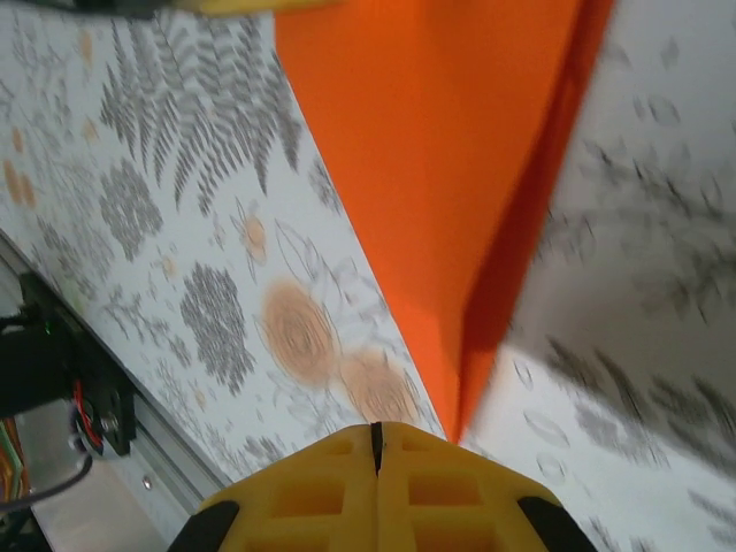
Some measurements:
Camera distance of pixel (27, 27), in centimeters? No need to be exact.
28
From the camera's point of view, is pixel (412, 68) or pixel (337, 504) farther away?
pixel (412, 68)
For this image, is the camera closer to pixel (580, 506) or not, when compared with pixel (351, 481)? True or false?
False
Work out how far pixel (331, 276) is from the camera's viewpoint. Answer in centimeters. No need to be exact.
15
Give me the depth of pixel (558, 98). Answer in centimeters. No need to be exact.
9
how far is it pixel (351, 481) to pixel (27, 27)
Answer in centimeters. No need to be exact.
35
